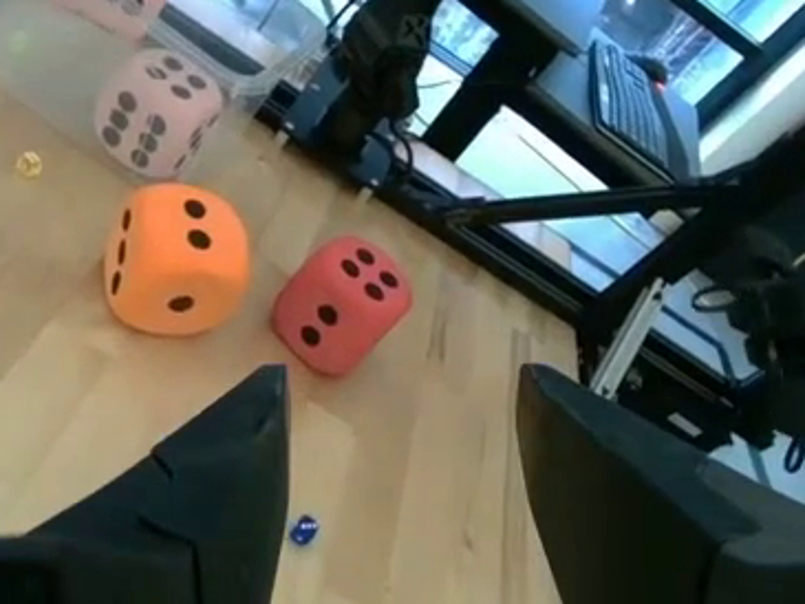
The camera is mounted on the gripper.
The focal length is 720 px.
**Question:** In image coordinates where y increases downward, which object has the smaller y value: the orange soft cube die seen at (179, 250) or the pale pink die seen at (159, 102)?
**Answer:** The pale pink die.

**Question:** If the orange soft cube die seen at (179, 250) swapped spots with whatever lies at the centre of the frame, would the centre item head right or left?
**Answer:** Left.

